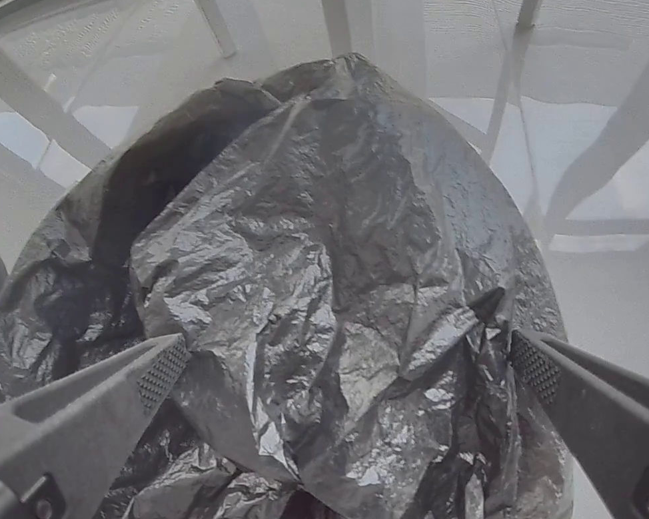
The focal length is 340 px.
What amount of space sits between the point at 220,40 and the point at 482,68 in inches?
16.14

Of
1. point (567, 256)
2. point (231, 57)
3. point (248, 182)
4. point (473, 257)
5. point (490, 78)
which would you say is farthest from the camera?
point (231, 57)

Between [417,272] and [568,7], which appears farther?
[568,7]

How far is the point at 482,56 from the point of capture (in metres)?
0.405

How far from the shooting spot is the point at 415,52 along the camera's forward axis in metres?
0.429

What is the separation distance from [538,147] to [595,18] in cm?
32.5

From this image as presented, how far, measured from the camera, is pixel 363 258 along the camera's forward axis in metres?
0.100

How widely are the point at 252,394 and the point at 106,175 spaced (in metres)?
0.108

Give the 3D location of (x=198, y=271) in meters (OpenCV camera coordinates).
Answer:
(-0.037, 0.004, 0.101)

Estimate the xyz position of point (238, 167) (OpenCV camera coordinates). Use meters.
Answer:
(-0.031, -0.032, 0.118)

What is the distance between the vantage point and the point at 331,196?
10.7 cm

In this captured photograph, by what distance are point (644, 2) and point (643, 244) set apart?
0.521 metres

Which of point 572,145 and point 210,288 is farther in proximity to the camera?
point 572,145

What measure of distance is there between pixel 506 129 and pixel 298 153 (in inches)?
14.48

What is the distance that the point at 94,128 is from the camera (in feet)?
1.693

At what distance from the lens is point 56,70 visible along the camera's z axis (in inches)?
24.28

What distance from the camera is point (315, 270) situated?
10.3 cm

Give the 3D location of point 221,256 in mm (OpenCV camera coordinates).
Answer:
(-31, 0, 103)

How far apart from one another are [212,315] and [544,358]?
87 millimetres

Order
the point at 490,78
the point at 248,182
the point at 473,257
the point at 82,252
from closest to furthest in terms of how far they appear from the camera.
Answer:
the point at 473,257
the point at 248,182
the point at 82,252
the point at 490,78

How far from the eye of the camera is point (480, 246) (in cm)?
9.4

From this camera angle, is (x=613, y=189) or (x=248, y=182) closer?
(x=248, y=182)

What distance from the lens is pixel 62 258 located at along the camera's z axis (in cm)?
14.2
